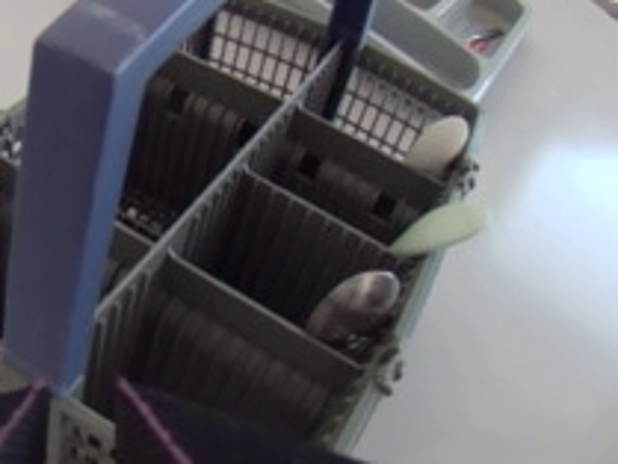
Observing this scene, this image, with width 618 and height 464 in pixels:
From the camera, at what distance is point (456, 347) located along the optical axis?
1.190 feet

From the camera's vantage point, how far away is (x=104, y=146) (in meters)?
0.104

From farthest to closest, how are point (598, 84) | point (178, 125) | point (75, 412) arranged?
1. point (598, 84)
2. point (178, 125)
3. point (75, 412)

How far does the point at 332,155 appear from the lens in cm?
27.6

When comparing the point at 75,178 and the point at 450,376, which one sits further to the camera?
the point at 450,376

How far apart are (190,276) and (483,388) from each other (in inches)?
8.46

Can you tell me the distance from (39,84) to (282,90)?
9.51 inches

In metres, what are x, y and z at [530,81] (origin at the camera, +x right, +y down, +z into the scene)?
(0.222, -0.138, 0.617)

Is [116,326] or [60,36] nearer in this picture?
[60,36]

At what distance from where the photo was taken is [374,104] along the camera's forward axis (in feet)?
1.057

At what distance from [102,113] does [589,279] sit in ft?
1.373

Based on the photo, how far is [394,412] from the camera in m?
0.322

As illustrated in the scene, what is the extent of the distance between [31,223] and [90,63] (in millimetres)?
37

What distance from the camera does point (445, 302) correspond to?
384 millimetres

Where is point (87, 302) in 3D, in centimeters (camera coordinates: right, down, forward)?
(-4.5, 1.5, 13.1)

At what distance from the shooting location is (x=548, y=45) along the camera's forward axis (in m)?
0.701

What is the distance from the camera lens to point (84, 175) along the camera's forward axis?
10.7 centimetres
